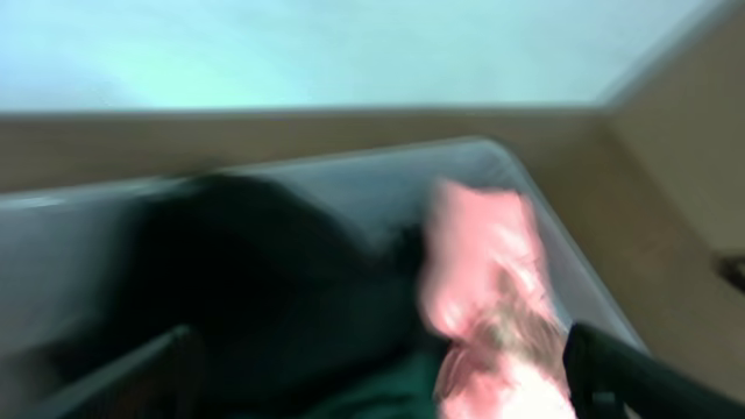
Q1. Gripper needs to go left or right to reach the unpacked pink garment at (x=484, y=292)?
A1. right

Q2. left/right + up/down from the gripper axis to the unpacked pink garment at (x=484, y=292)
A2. The gripper should go 8.0 centimeters right and 10.2 centimeters down.

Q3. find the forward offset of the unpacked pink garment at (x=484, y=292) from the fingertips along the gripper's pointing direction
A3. Around 14.9 centimeters to go.

